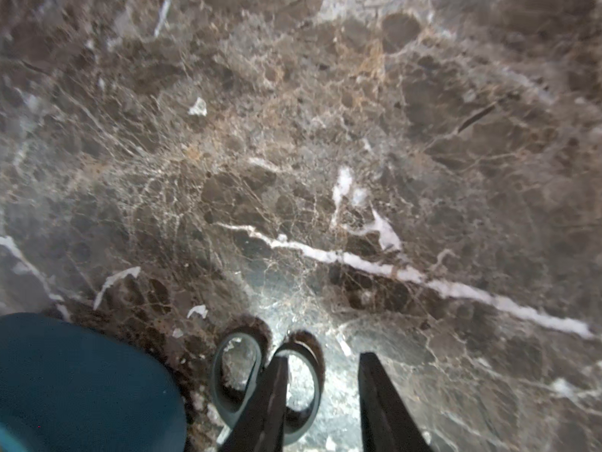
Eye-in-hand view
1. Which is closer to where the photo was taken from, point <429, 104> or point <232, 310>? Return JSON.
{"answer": "point <429, 104>"}
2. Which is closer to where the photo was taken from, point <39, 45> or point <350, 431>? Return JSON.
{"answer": "point <350, 431>"}
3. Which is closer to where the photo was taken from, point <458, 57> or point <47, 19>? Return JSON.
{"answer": "point <458, 57>"}
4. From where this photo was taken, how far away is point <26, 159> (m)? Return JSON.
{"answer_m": 0.168}
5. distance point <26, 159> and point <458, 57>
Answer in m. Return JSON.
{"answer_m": 0.246}
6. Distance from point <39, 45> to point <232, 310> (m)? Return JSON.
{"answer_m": 0.184}
